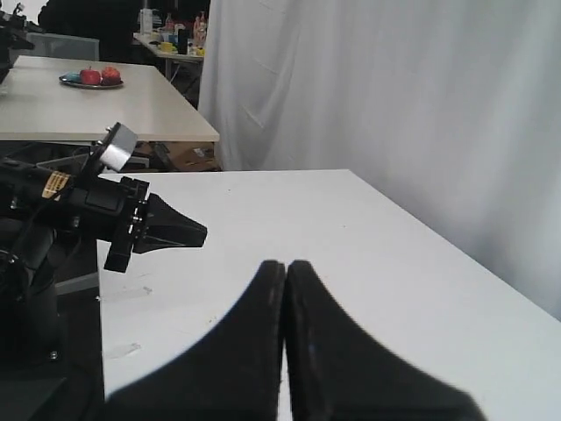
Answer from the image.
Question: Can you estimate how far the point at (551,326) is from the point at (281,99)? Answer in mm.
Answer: about 1217 mm

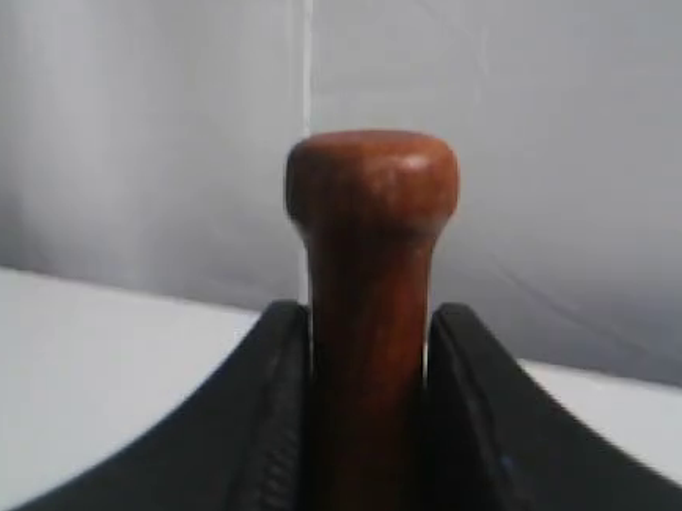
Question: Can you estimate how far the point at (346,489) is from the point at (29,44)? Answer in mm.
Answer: about 625 mm

